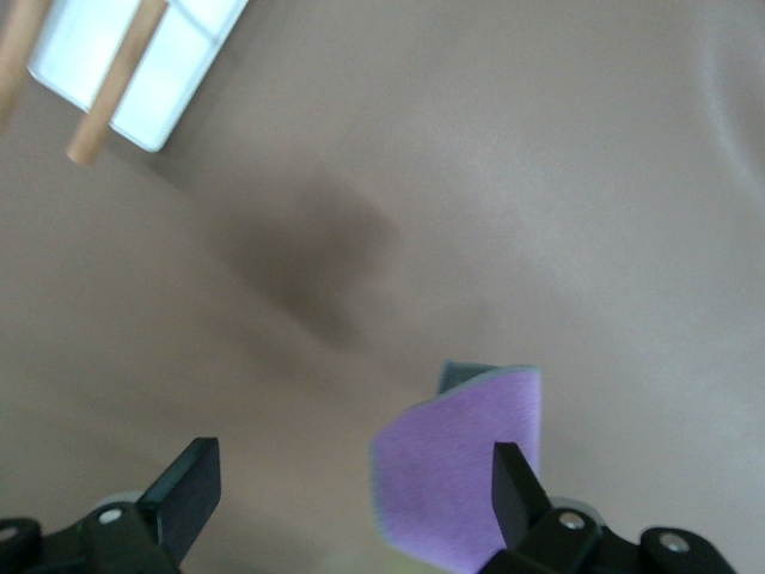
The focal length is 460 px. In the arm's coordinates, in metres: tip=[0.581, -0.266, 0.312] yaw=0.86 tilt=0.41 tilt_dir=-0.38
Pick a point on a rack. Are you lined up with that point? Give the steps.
Rack: pixel (181, 72)
Spot straight below the gripper: (327, 210)
Gap right in the picture ≈ -0.107 m
Gap up in the picture ≈ 0.123 m
Picture right, in the arm's axes = (cos(yaw), sin(yaw)) = (cos(0.86), sin(0.86)) = (0.652, 0.758)
Picture up, in the arm's axes = (-sin(yaw), cos(yaw)) = (-0.758, 0.652)
Move = gap right × picture right + gap up × picture up = -0.107 × (0.652, 0.758) + 0.123 × (-0.758, 0.652) = (-0.163, -0.001) m
Target = tip + move = (0.581, -0.266) + (-0.163, -0.001) = (0.418, -0.267) m
Length of the move = √((-0.163)² + (-0.001)²) = 0.163 m
Lined up (within 0.02 m)? 0.163 ≥ 0.02, so no
